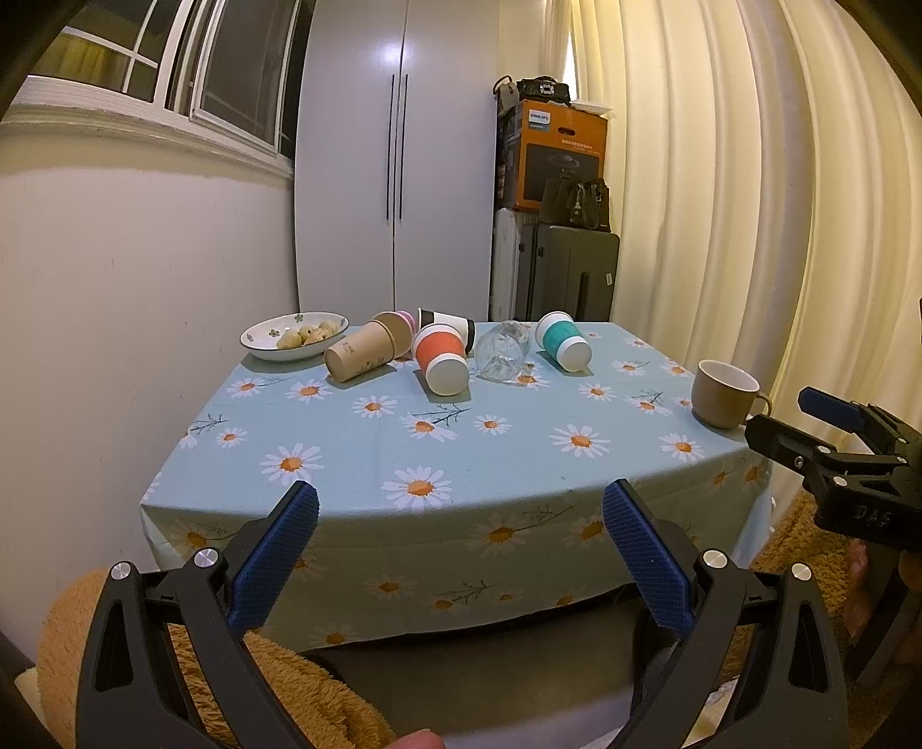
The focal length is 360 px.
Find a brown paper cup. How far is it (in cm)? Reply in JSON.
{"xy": [369, 347], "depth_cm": 48.7}
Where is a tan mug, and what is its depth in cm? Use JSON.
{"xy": [725, 393], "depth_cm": 36.7}
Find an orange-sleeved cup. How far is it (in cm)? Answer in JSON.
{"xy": [437, 344], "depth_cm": 46.8}
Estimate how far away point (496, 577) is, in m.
0.345
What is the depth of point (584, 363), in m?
0.541
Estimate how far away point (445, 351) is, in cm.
45.5
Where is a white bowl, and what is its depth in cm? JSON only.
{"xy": [267, 336], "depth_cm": 61.4}
